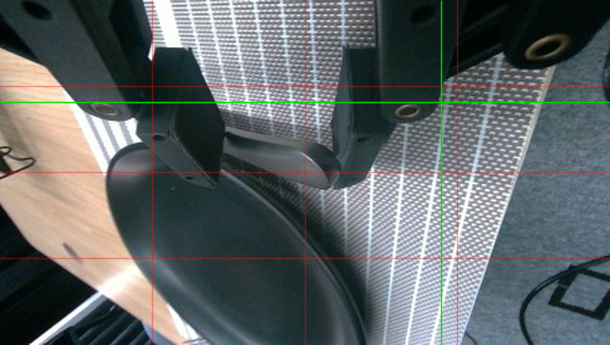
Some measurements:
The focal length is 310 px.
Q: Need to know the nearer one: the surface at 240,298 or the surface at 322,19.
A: The surface at 322,19
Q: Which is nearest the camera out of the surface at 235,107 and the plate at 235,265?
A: The surface at 235,107
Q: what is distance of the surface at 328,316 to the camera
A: About 19 centimetres
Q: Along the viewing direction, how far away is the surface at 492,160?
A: About 11 centimetres
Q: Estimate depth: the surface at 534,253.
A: About 73 centimetres
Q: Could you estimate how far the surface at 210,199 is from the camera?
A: About 20 centimetres
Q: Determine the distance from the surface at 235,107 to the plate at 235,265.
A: About 12 centimetres
